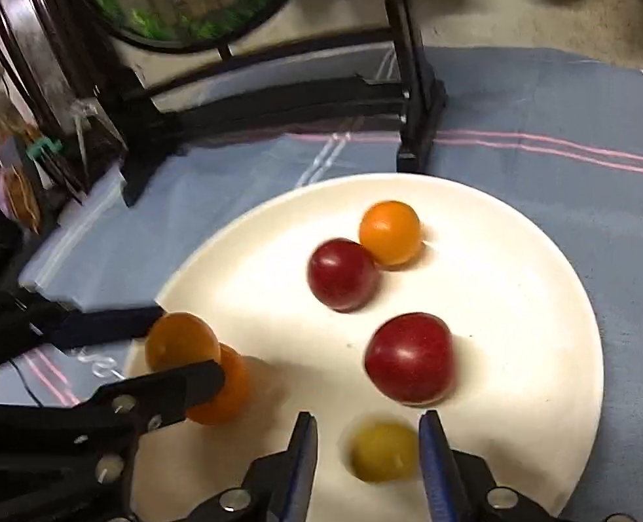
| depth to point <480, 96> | 33.8 centimetres |
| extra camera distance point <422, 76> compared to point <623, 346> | 13.5 centimetres |
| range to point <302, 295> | 24.8 centimetres |
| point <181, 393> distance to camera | 12.8 centimetres |
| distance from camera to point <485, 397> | 16.7 centimetres |
